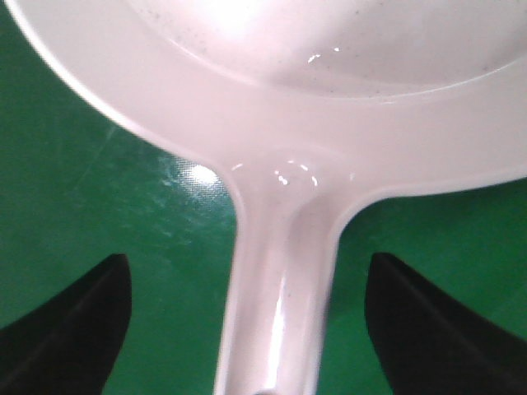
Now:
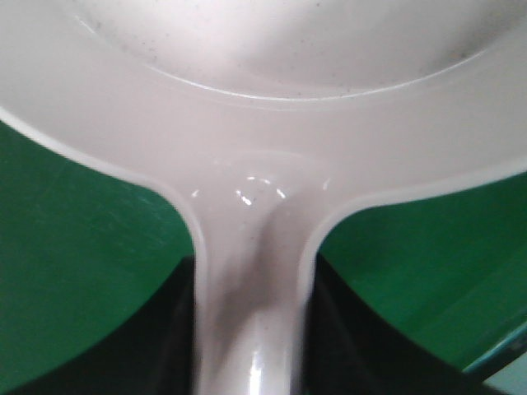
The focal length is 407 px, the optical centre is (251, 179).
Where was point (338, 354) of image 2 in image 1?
on the gripper
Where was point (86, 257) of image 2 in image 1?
[123, 243]
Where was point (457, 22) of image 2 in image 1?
out of view
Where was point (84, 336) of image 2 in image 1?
hidden
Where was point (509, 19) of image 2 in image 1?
out of view
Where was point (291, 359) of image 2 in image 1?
moved
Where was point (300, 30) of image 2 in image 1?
out of view
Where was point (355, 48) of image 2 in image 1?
out of view
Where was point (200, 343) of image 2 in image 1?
on the gripper
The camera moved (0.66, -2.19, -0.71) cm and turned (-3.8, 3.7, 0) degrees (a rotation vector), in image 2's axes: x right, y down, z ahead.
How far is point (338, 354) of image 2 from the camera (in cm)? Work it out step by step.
In image 1: it moves with the camera, so can't triangulate
Estimated depth ~ 7.0 cm
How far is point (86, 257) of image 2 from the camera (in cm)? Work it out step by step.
In image 1: (123, 243)
Lens distortion: small
Corrected for the turn = (123, 243) rotated by (3.8, -3.7, 0) degrees = (95, 217)
Parallax in y = 217 - 257 = -40 px
Pixels from centre = 217 - 179 = 38 px
Depth = (focal length * move down - pixels from centre * move ahead) / parallax = (407 * (-2.19) - 38 * (-0.71)) / (-40) = (-891.33 - (-26.98)) / (-40) = -864.35 / (-40) = 21.6 cm
